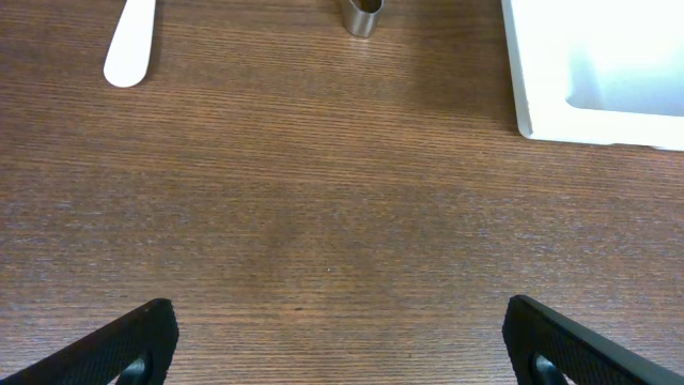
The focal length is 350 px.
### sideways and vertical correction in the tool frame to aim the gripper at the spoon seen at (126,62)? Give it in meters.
Go 0.120 meters left and 0.054 meters up.

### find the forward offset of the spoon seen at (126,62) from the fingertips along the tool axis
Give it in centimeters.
Around 13.3 centimeters forward.

